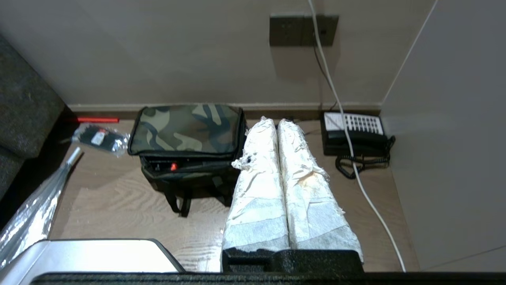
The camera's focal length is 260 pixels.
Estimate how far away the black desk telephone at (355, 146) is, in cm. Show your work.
True size ≈ 21.8 cm
Edges: (323, 143), (389, 150)
Size in pixels = √((389 − 323)² + (150 − 143)²) = 66 px
Depth = focal length × true size ÷ size in pixels = 260 × 21.8 ÷ 66 = 85.9 cm
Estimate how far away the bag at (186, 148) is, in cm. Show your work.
True size ≈ 34.6 cm
Edges: (186, 105), (186, 216)
Size in pixels = 216 − 105 = 111 px
Depth = focal length × true size ÷ size in pixels = 260 × 34.6 ÷ 111 = 81.0 cm
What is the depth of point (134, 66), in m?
0.811
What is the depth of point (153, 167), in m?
0.735
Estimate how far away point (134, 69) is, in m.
0.820
